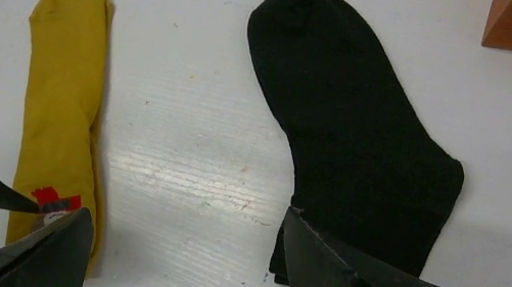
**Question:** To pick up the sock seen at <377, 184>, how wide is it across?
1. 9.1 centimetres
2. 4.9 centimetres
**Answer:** 1. 9.1 centimetres

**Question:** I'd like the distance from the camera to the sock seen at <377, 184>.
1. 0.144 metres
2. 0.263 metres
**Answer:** 2. 0.263 metres

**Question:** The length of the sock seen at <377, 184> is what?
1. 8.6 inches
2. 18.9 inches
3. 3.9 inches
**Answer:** 1. 8.6 inches

